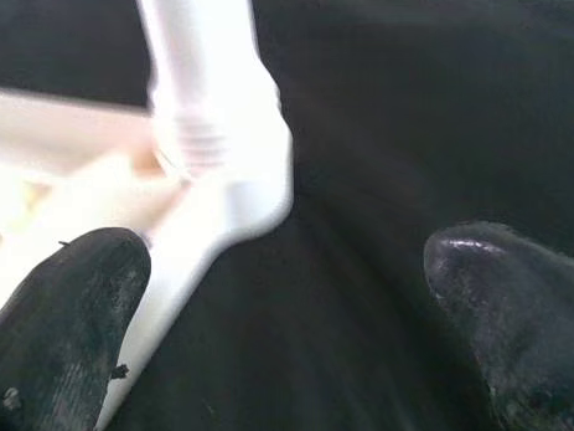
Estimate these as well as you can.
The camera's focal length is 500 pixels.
### Which lies at the greater depth: the point at (434,285) or the point at (184,427)?
point at (184,427)

### how far between the point at (242,30) and the point at (123,317)
(in cm) A rough figure will do. Number only.
14

### farther from camera: the point at (123,317) or the point at (242,30)?
point at (242,30)

### Please report the distance between the lens and the point at (306,314). (in cm) A rough figure will do. Number only.
21

### Guess how far the point at (320,204) is from the lens. (in cm) A rough figure will do. Number only.
26

